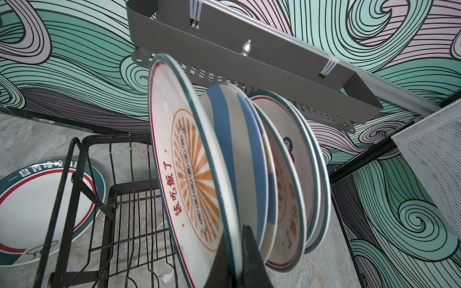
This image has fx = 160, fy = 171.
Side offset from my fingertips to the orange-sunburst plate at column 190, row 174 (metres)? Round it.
My estimate is 0.04 m left.
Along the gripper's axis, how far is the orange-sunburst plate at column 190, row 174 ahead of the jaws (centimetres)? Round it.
Roughly 6 cm.
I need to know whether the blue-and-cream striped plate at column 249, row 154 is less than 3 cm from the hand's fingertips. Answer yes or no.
No.
